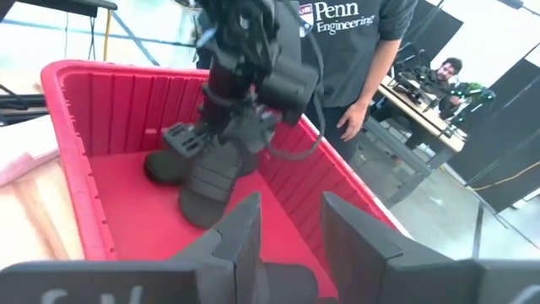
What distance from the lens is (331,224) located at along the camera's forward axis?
9.1 cm

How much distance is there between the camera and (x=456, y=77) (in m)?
2.99

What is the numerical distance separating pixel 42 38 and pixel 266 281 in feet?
9.33

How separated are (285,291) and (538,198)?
18.003 feet

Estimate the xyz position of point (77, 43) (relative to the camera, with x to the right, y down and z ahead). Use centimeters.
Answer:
(-169.1, -97.0, 239.8)

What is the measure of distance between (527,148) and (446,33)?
2.04 meters

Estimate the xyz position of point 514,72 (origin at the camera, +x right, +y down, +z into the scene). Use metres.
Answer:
(3.164, -1.046, 3.501)

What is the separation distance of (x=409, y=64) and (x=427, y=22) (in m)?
0.64

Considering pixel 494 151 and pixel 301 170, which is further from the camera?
pixel 494 151

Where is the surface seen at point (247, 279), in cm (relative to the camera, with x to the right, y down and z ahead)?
(-0.6, 3.4, 7.4)

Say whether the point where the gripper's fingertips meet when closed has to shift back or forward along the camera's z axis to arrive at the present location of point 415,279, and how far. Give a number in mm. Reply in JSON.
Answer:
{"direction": "back", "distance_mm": 59}

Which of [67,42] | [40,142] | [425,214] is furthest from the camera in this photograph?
[425,214]

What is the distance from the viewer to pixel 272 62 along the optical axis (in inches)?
12.87

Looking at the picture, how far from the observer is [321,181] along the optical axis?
56.1 centimetres

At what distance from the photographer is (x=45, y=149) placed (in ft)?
1.61

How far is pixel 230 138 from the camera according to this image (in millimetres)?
400

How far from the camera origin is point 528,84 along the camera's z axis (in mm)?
3469

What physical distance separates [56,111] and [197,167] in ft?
0.79

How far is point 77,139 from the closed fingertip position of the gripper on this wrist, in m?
0.32

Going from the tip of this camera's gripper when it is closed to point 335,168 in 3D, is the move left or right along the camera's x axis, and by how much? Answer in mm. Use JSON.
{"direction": "right", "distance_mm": 118}

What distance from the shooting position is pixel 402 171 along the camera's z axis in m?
3.25

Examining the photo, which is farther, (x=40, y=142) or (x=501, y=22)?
(x=501, y=22)

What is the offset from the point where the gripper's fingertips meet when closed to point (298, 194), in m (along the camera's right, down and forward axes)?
(0.055, 0.073, 0.505)

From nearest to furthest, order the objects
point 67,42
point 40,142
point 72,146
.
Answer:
point 72,146, point 40,142, point 67,42

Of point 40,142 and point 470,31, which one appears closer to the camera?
point 40,142

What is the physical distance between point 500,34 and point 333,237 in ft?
14.85

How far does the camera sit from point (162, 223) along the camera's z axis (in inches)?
19.92
